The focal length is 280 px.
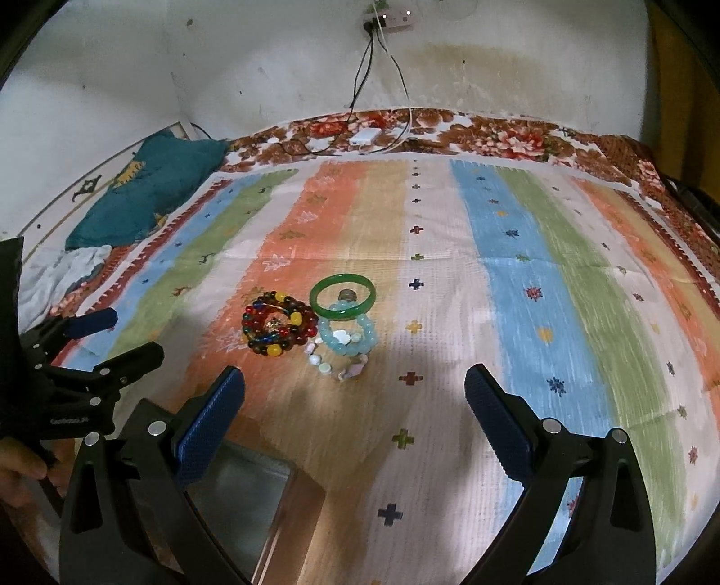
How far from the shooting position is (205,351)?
267 millimetres

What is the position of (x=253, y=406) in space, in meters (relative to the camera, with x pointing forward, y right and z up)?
(0.219, -0.093, -0.099)

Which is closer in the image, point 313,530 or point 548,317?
point 313,530

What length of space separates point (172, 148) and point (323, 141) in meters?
0.58

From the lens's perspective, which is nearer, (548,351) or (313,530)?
(313,530)

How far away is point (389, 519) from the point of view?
0.14m

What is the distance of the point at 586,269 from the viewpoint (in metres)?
0.29

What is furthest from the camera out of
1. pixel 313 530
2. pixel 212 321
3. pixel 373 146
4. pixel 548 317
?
pixel 373 146

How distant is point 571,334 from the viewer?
0.739ft

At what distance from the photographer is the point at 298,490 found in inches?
4.70

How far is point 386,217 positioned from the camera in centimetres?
42.8

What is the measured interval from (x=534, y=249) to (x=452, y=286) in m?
0.15

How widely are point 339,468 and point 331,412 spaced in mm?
49

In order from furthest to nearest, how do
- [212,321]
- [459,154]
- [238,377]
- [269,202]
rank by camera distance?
[459,154], [269,202], [212,321], [238,377]

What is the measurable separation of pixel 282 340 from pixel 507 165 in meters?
0.66

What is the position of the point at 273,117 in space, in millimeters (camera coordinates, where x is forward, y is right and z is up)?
(920, -346, 722)

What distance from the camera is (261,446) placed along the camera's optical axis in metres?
0.19

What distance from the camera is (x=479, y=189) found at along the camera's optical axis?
472 mm

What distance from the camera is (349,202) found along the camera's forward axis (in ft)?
1.58

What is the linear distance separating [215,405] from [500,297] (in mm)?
283

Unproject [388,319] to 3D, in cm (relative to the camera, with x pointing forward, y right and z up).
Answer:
(27.7, 3.0, -2.5)

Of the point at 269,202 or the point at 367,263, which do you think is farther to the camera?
the point at 269,202

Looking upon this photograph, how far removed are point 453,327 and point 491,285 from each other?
0.08 metres
